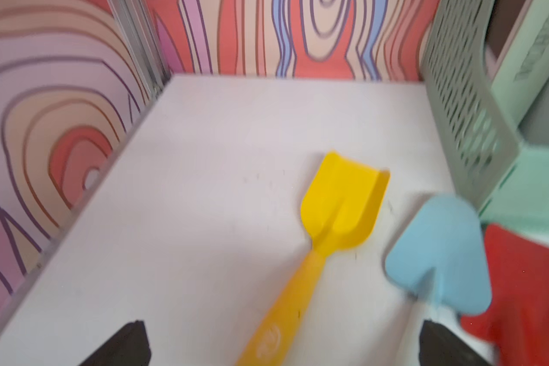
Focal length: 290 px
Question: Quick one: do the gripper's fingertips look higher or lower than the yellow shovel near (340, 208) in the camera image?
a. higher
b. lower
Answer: b.

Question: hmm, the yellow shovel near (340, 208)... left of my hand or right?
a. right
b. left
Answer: a.

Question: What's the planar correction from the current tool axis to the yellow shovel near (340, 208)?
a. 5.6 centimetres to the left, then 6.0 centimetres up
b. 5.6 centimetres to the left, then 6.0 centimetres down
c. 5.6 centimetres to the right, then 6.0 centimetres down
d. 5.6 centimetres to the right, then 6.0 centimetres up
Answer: c.

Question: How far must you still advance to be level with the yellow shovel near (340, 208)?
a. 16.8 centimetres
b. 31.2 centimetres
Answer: a.

